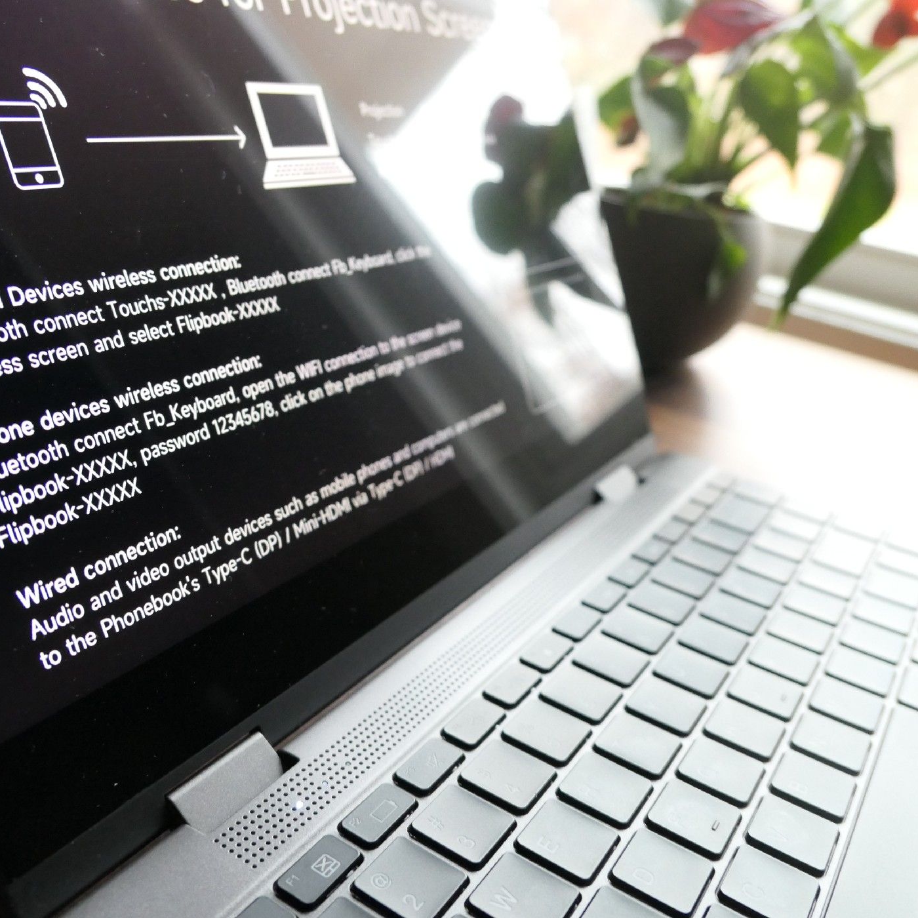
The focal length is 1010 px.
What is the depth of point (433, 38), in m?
0.258
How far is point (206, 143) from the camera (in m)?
0.196
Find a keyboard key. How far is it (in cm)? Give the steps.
Location: (461, 827)
Edges: (416, 816), (504, 837)
Size in pixels = sqrt((504 - 416)**2 + (837 - 816)**2) = 90 px
Physical size ~ 1.6 cm
Distance = focal length * physical size / size in pixels = 1010 * 1.6 / 90 = 18.0 cm
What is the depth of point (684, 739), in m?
0.202
